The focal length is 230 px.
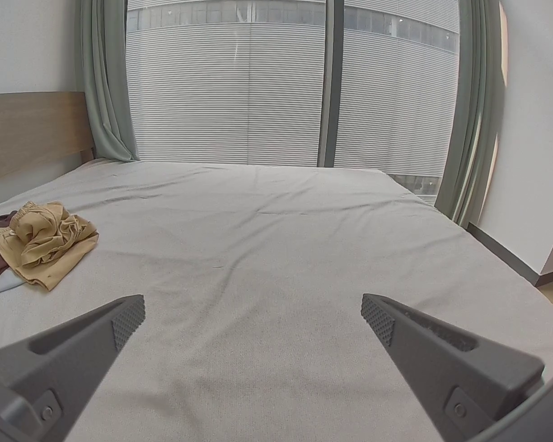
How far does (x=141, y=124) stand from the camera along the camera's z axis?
1.375 metres

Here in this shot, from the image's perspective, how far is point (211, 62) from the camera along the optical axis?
1.252m

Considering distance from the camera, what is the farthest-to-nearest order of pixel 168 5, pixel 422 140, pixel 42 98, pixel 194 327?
pixel 422 140 > pixel 168 5 > pixel 42 98 > pixel 194 327

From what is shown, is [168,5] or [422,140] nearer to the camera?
[168,5]

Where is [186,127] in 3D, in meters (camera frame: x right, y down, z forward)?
(-0.609, -0.626, 1.421)

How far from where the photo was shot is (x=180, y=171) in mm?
1190

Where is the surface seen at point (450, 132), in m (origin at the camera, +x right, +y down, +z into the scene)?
(1.296, -0.591, 1.423)

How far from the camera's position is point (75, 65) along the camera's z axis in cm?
96.0

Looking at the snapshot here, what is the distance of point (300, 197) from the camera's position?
974mm

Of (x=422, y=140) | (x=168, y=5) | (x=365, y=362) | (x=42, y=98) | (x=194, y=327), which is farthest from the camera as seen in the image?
(x=422, y=140)

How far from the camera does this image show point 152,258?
54.2 centimetres

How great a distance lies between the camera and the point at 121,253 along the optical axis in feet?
1.745

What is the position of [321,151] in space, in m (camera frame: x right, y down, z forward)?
(0.310, -0.456, 1.511)

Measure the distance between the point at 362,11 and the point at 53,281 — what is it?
192.2 centimetres

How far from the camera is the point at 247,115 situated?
143.0 cm

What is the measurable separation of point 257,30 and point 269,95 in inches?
17.49

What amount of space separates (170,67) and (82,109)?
65.8 centimetres

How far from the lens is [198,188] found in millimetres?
987

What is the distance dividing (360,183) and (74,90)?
73.76 inches

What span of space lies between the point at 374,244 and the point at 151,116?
5.085 feet

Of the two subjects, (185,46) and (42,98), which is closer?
(42,98)

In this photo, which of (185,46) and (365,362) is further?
(185,46)

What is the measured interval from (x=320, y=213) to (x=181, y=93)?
4.009 feet
